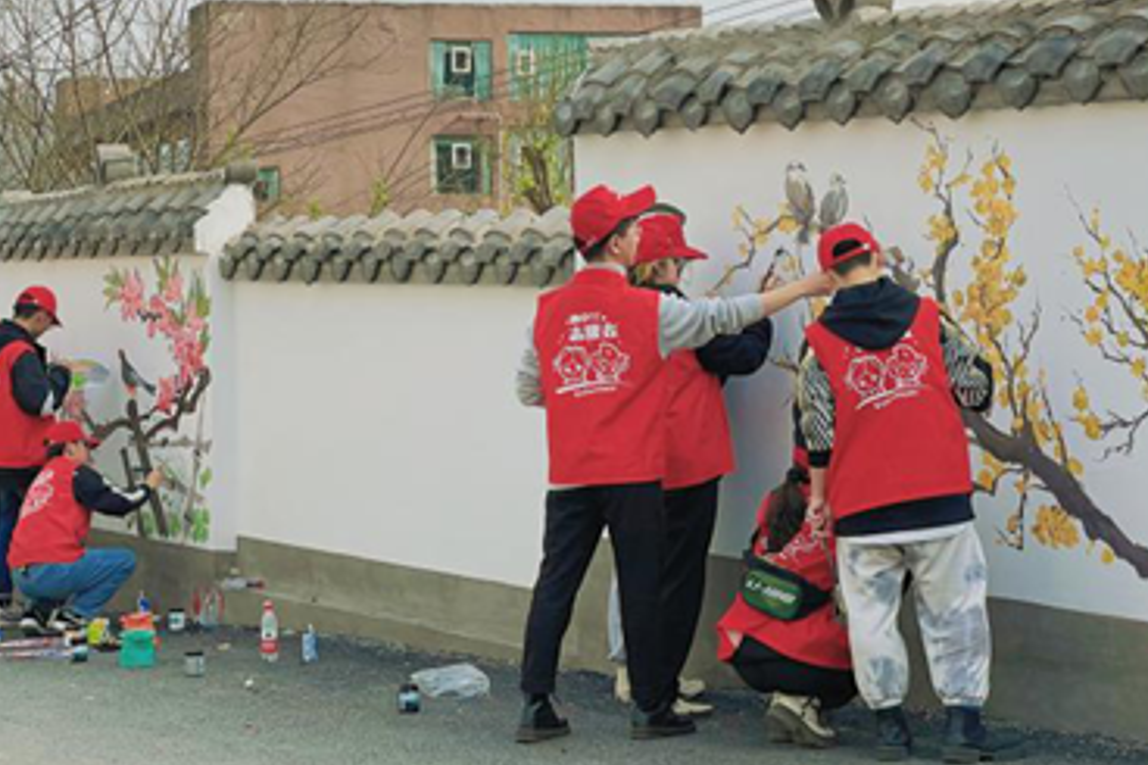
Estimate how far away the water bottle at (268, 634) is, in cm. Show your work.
Opposite edges: (269, 598), (269, 662)
Real size ~ 30.3 cm
Apparent size = 662 - 598 = 64 px
Focal length ~ 2390 px
Distance = focal length * real size / apparent size = 2390 * 30.3 / 64 = 1131.5 cm
